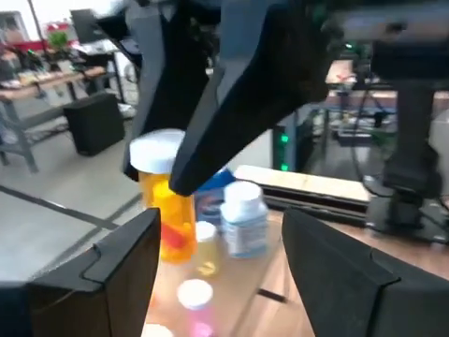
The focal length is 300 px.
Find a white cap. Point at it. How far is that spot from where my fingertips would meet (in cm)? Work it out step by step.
Where the fingertips would meet: at (228, 224), depth: about 11.0 cm
White cap: at (195, 290), depth: about 25.8 cm
Forward = object depth - fingertip depth = 25.8 - 11.0 = 14.8 cm
Right of the fingertips: about -1.5 cm
Down from the fingertips: about 8.3 cm
Straight-line distance = sqrt(forward^2 + right^2 + down^2) = sqrt(14.8^2 + (-1.5)^2 + 8.3^2) = 17.0 cm
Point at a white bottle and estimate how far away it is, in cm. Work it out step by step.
Pixel: (245, 211)
Edges: (244, 182), (244, 257)
Size in the image = 257 - 182 = 75 px
True size: about 9.2 cm
Depth = focal length * true size / size in the image = 300 * 9.2 / 75 = 36.8 cm
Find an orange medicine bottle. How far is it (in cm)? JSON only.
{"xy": [153, 148], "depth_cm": 13.0}
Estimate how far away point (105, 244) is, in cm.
7.6
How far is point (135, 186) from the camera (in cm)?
263.8
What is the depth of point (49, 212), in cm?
242.2
